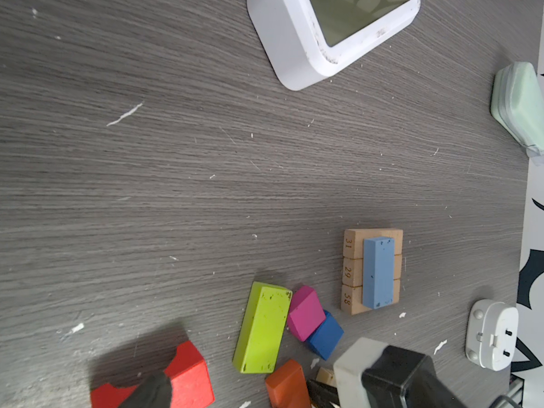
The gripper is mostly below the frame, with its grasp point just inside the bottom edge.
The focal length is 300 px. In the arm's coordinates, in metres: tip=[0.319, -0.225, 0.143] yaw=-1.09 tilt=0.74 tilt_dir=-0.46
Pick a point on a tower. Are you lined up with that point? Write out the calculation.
Tower: pixel (375, 269)
Spot straight below the gripper: (165, 291)
Error right in the image ≈ 0.175 m
Error up in the image ≈ -0.006 m, after correcting for the viewing angle (in raw pixels, the point is above the landing spot)
Image right, in the arm's axes = (cos(yaw), sin(yaw)) = (cos(-1.09), sin(-1.09)) = (0.462, -0.887)
Image up, in the arm's axes = (-sin(yaw), cos(yaw)) = (0.887, 0.462)
Move = error right × image right + error up × image up = 0.175 × (0.462, -0.887) + (-0.006) × (0.887, 0.462) = (0.076, -0.158) m
Target = tip + move = (0.319, -0.225) + (0.076, -0.158) = (0.395, -0.383) m
Distance to move = √(0.076² + (-0.158)²) = 0.175 m
Lined up (within 0.02 m)? 0.175 ≥ 0.02, so no
